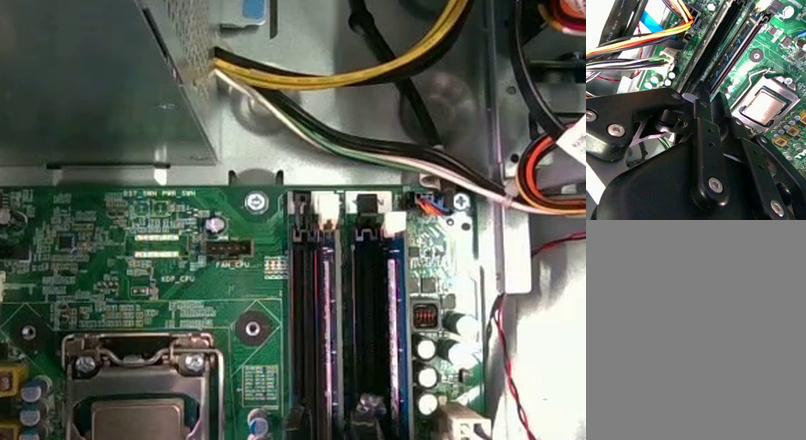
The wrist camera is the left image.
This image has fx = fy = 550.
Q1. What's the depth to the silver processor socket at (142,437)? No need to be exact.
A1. Around 7 inches.

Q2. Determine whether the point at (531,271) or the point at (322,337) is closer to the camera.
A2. Closer: the point at (322,337)

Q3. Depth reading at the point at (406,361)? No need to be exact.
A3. Around 6 inches.

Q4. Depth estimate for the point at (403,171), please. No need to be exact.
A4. Maybe 8 inches.

